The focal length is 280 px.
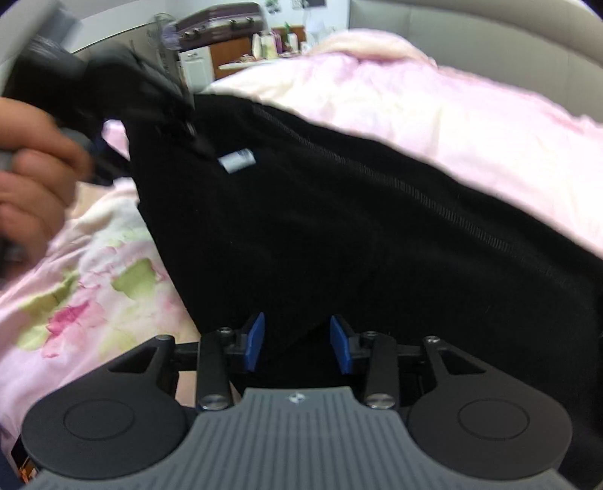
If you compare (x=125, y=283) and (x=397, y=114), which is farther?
(x=397, y=114)

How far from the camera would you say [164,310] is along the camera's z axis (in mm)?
153

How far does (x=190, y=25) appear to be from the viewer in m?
1.213

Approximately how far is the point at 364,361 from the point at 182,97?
16.5 centimetres

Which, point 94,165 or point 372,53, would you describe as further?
point 372,53

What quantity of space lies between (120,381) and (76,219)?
25.4cm

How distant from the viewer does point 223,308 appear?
0.141 metres

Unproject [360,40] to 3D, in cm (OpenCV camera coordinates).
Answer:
(16.6, -60.0, 62.2)

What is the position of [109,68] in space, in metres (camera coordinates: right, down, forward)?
(-0.103, -0.100, 0.102)

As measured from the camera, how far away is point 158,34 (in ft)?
5.079

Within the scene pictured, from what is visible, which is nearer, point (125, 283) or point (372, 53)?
point (125, 283)

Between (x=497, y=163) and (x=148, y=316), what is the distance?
35.6 cm

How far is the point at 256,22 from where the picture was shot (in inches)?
49.91

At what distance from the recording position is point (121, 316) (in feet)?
0.494

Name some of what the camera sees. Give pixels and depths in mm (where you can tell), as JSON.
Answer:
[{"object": "pants", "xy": [339, 234]}, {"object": "white label", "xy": [237, 160]}, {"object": "duvet", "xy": [470, 124], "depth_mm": 317}, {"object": "cluttered desk", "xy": [242, 65], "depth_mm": 1163}]

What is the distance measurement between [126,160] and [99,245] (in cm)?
7.9

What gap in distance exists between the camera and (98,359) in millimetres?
128

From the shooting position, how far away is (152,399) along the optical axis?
0.053 m
